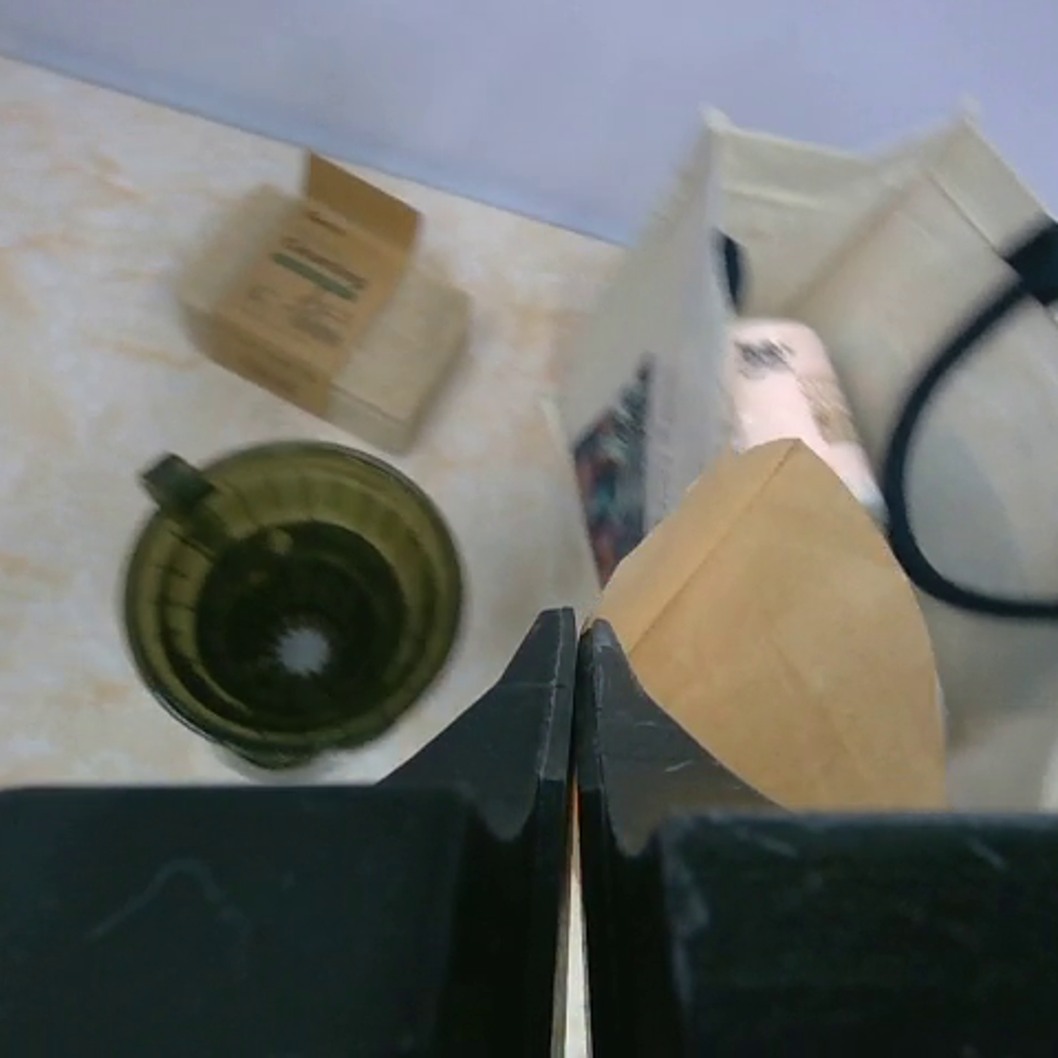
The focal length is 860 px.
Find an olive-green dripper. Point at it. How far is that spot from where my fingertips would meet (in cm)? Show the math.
Where the fingertips would meet: pixel (574, 641), depth ~ 14.9 cm
Olive-green dripper: pixel (289, 600), depth ~ 33.4 cm
Forward = object depth - fingertip depth = 33.4 - 14.9 = 18.5 cm
Right of the fingertips ~ -10.9 cm
Down from the fingertips ~ 0.8 cm
Total distance = sqrt(forward**2 + right**2 + down**2) = sqrt(18.5**2 + (-10.9)**2 + 0.8**2) = 21.5 cm
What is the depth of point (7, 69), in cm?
54.4
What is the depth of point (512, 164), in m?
0.593
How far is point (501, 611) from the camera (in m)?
0.510
